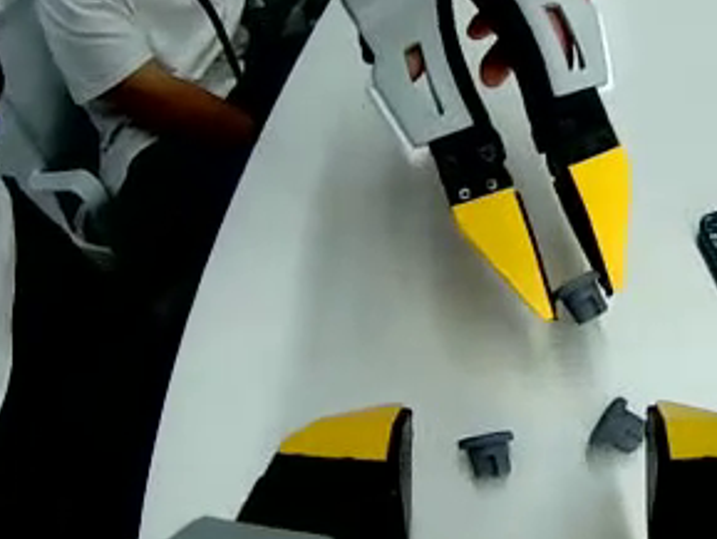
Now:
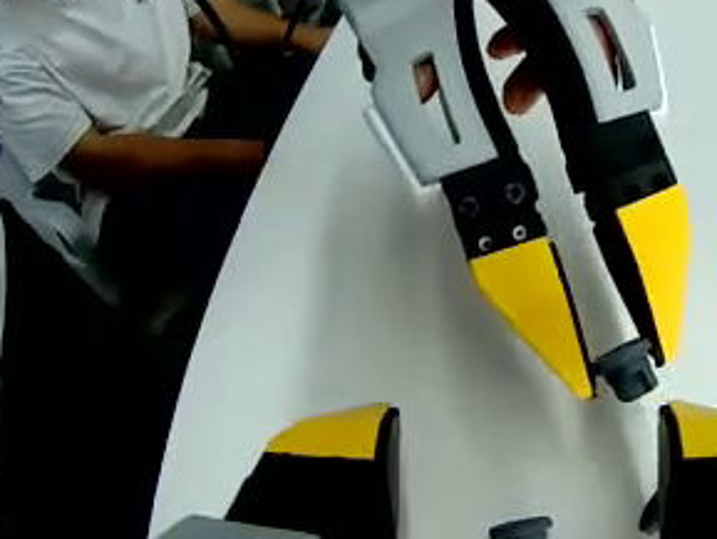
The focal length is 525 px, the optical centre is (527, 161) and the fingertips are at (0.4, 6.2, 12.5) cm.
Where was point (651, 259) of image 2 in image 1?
[598, 206]
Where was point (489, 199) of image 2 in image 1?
[467, 158]
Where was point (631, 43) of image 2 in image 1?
[582, 31]
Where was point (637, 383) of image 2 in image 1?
[589, 307]
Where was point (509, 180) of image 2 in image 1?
[483, 143]
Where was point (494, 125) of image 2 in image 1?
[470, 99]
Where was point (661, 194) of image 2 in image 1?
[605, 154]
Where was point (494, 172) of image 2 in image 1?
[471, 137]
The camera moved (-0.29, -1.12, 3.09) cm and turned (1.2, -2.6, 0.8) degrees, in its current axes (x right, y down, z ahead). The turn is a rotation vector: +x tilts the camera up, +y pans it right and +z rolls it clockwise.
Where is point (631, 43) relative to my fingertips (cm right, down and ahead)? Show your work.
Same point in image 1: (582, 31)
Lens distortion: small
Corrected for the turn = (582, 31) rotated by (-1.2, 2.6, -0.8) degrees = (604, 41)
Parallax in x = 604 - 631 = -27 px
Pixels from centre = 604 - 527 = 77 px
Depth = (focal length * move right - pixels from centre * move ahead) / parallax = (525 * (-0.29) - 77 * 3.09) / (-27) = (-152.25 - 237.93) / (-27) = -390.18 / (-27) = 14.5 cm
Right of the camera ~ 2.9 cm
Down from the camera ~ -3.4 cm
From the fingertips = (right, down, depth) - fingertips = (2.9, -3.4, 14.5) - (0.4, 6.2, 12.5) = (2.5, -9.6, 2.0) cm
Would closing now pinch that exact spot? no
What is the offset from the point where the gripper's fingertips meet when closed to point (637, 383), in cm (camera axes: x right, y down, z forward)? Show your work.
Same point in image 1: (589, 307)
Lens distortion: too large to triangulate
Estimated depth ~ 13.1 cm
Right of the camera ~ 3.0 cm
Down from the camera ~ 6.0 cm
From the fingertips = (right, down, depth) - fingertips = (3.0, 6.0, 13.1) - (0.4, 6.2, 12.5) = (2.6, -0.2, 0.6) cm
Would closing now pinch that exact spot? maybe
